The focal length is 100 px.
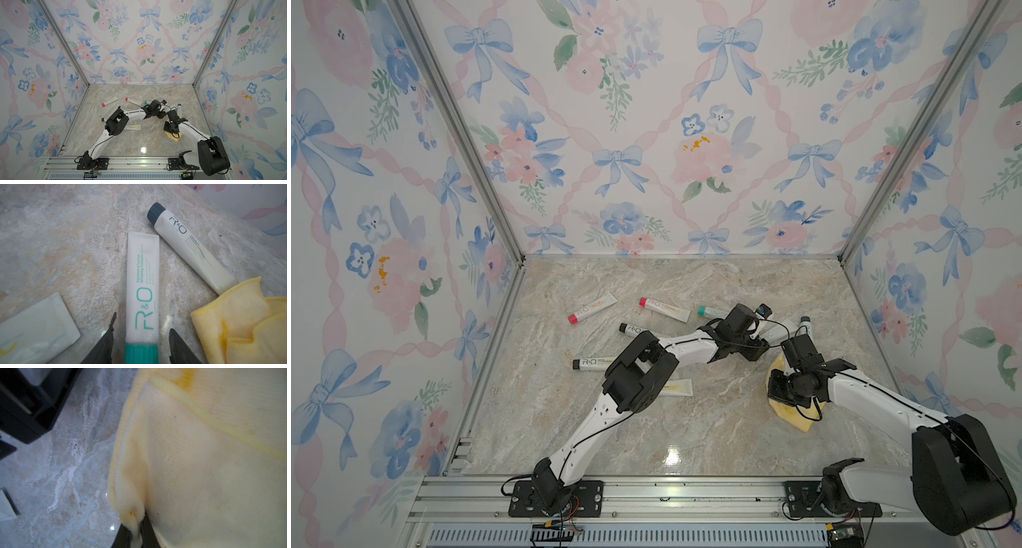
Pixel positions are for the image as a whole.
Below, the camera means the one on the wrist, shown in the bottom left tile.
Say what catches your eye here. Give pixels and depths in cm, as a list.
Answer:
- yellow cloth [202, 461]: 7.0 cm

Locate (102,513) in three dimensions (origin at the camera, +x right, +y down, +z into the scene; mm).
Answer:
(-47, 66, 130)

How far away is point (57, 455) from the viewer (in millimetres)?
124

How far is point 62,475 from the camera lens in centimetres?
12.9

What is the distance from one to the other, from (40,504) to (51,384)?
167 mm

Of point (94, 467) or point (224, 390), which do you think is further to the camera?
point (94, 467)

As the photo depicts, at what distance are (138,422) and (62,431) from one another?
0.097 metres

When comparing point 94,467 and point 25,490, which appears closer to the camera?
point 94,467

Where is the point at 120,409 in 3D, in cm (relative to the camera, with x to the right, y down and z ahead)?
(-1.7, -4.3, 9.6)

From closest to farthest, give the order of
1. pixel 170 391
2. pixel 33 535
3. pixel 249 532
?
pixel 170 391, pixel 249 532, pixel 33 535

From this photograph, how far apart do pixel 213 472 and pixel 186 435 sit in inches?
1.34

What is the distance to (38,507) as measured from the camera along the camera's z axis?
0.506 feet

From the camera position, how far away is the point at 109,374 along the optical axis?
91mm

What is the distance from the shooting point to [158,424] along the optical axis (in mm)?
64

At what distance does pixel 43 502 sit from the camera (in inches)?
5.86

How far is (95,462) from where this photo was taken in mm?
115

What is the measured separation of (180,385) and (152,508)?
0.276 ft

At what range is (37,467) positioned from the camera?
13.5 centimetres
